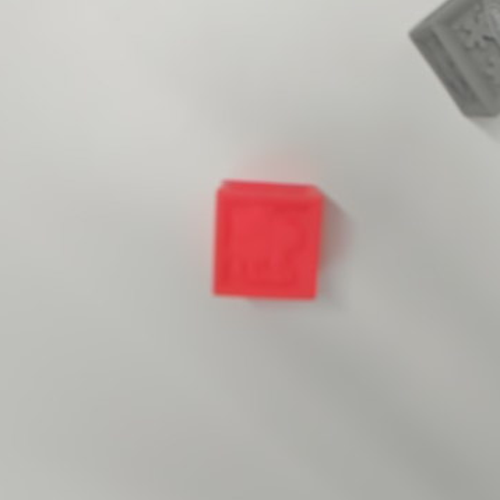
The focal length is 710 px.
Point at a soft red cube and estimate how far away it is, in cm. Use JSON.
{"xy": [267, 221], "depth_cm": 35.0}
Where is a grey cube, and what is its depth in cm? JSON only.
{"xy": [493, 42], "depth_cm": 33.1}
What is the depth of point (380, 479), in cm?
44.8
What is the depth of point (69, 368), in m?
0.427
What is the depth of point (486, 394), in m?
0.431
